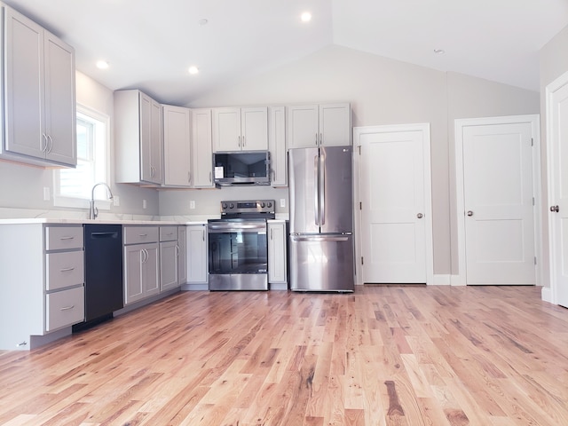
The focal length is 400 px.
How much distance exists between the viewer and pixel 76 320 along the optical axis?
2.90 m

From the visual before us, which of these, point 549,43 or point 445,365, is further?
point 549,43

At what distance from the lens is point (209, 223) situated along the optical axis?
4.85m

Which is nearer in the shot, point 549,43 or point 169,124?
point 549,43

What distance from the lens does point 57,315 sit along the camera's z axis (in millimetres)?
2701

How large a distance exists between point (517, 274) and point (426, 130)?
2070mm

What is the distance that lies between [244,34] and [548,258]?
3.81 meters

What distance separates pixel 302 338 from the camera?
108 inches

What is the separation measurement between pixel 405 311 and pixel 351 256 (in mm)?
1170

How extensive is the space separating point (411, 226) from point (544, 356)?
2.87 m

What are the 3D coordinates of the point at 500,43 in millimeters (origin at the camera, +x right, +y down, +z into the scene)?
(2173, -1709, 4012)

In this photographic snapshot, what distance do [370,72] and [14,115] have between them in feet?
13.2

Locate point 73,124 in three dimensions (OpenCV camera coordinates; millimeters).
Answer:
(-1717, -719, 3250)

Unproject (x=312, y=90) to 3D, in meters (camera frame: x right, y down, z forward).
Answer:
(0.38, -1.62, 5.25)

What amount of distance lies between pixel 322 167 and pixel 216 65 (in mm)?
1753

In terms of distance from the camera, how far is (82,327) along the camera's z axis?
122 inches

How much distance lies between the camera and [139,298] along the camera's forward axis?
147 inches

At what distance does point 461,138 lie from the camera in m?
4.95

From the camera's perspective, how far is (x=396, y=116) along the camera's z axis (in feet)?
16.7

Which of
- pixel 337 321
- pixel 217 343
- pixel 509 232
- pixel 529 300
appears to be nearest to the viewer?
pixel 217 343

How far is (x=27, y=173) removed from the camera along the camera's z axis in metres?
3.10

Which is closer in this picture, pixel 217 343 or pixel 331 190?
pixel 217 343

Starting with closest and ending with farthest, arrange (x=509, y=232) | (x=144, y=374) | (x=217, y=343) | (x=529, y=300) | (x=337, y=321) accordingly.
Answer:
(x=144, y=374) < (x=217, y=343) < (x=337, y=321) < (x=529, y=300) < (x=509, y=232)
